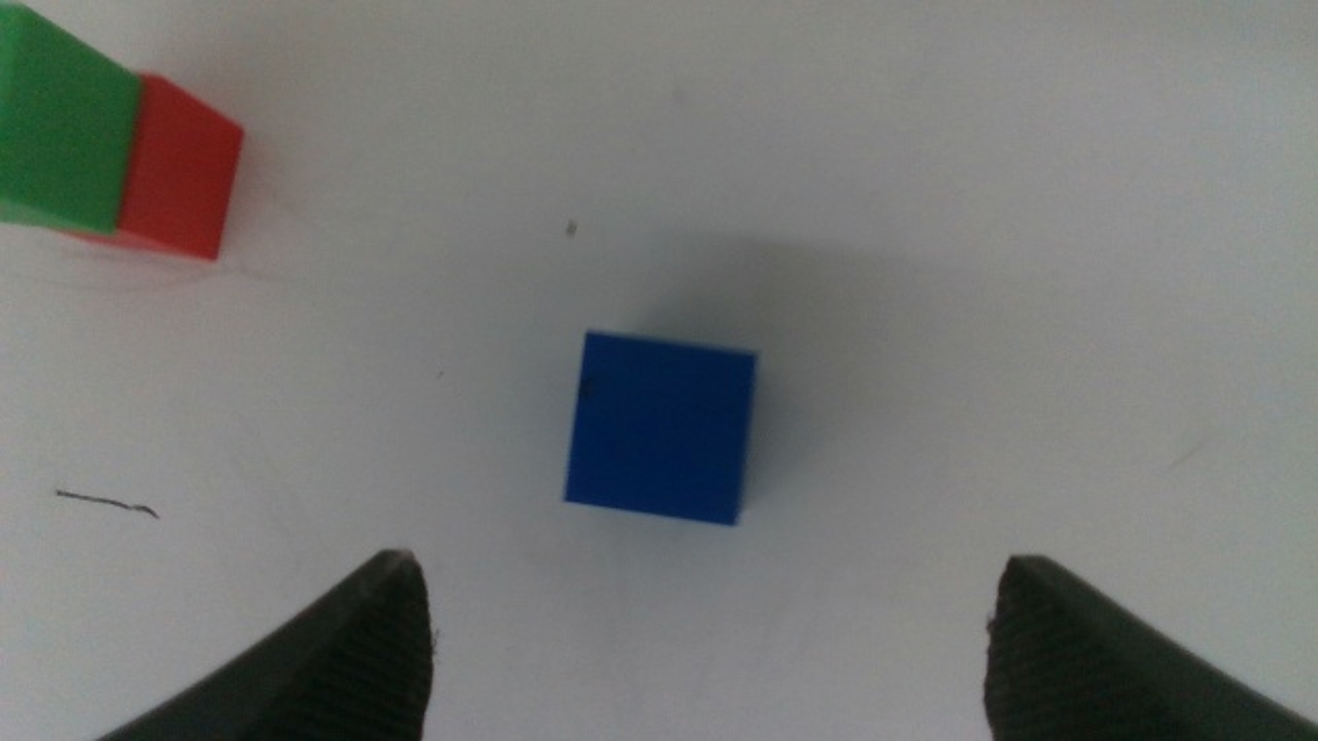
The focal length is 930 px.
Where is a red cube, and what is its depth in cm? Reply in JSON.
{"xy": [186, 136], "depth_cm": 29.9}
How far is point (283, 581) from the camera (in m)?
0.319
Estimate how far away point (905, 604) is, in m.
0.304
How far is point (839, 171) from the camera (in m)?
0.316
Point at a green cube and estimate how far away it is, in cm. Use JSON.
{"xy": [71, 93], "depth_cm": 25.2}
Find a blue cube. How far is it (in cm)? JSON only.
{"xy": [662, 431], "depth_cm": 25.4}
